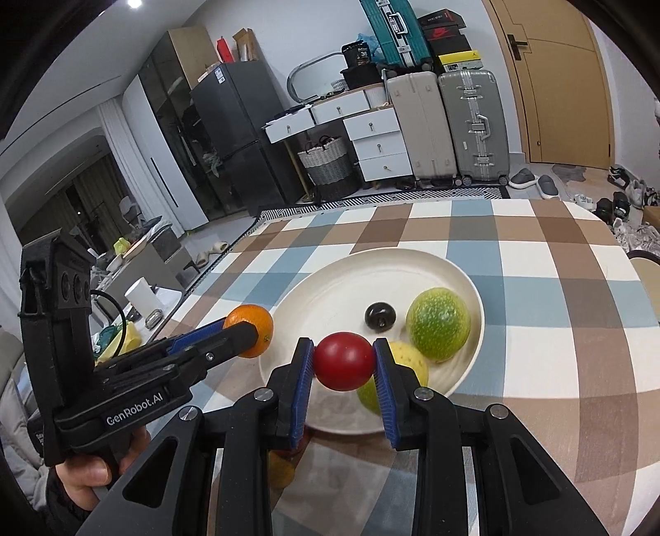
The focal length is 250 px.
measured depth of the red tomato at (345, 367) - 11 cm
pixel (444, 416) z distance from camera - 7 cm
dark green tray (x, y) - not in view
